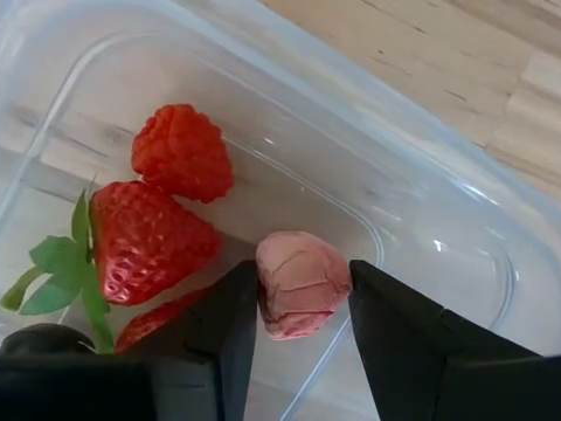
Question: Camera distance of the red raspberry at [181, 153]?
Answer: 3.9in

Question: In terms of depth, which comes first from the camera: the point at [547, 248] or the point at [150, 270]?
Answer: the point at [150, 270]

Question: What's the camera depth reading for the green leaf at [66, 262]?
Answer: 4.6in

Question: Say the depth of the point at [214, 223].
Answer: 4.8in

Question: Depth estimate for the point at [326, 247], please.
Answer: 4.3in

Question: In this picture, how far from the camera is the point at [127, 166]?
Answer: 4.6in

